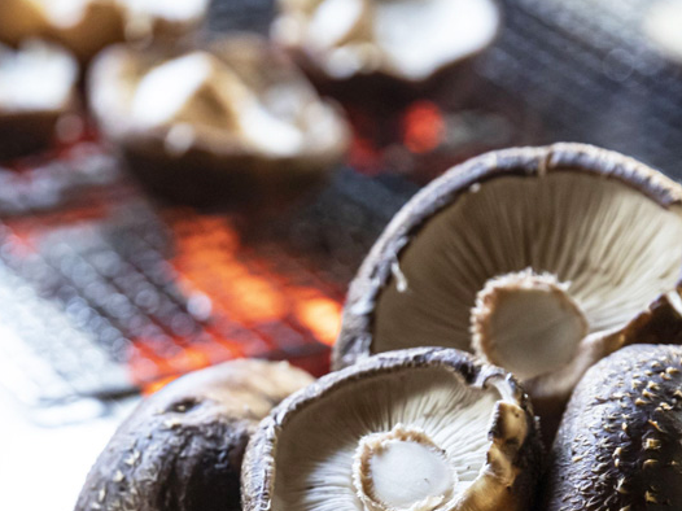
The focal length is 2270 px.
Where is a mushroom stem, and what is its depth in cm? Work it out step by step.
Pixel: (527, 324)
Edges: (472, 309), (584, 340)
Apparent size = √((584 - 472)² + (340 - 309)²) = 116 px
Physical size ≈ 3.0 cm
Distance from the camera = focal length · physical size / apparent size = 2270 · 3.0 / 116 = 58.7 cm
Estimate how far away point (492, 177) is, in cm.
59.1
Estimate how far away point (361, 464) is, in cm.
53.3
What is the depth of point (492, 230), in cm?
59.5
